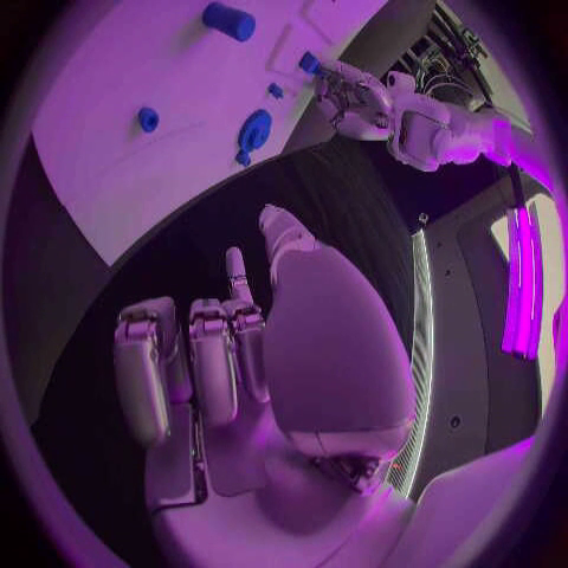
Measured from the camera, the spot at pixel 238,163 is 0.243 m away.
The spot at pixel 166,137 is at a depth of 0.101 m.
The spot at pixel 159,133 appears at a camera distance of 0.090 m.
Measured point to point, the spot at pixel 220,110 and the spot at pixel 206,131 are 0.025 m apart.
The camera sees the spot at pixel 206,131 at a depth of 0.138 m.
Of the spot at pixel 174,193 and the spot at pixel 285,104, the one farther from the camera is the spot at pixel 285,104.
The spot at pixel 220,110 sits 0.129 m from the camera.
The straight-line distance between the spot at pixel 166,137 and the spot at pixel 159,133 is 0.011 m.
